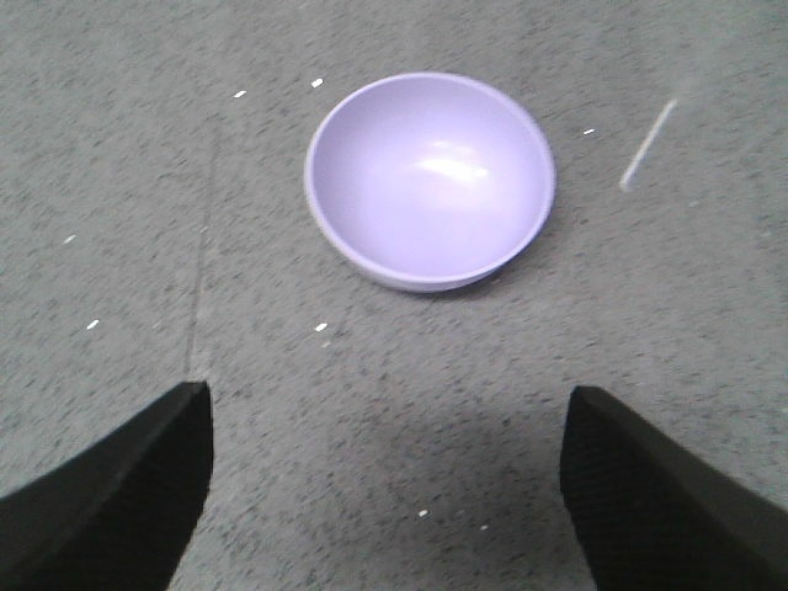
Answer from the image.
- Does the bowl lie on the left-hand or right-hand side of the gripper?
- Right, that's it.
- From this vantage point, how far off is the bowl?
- It's about 37.7 centimeters away.
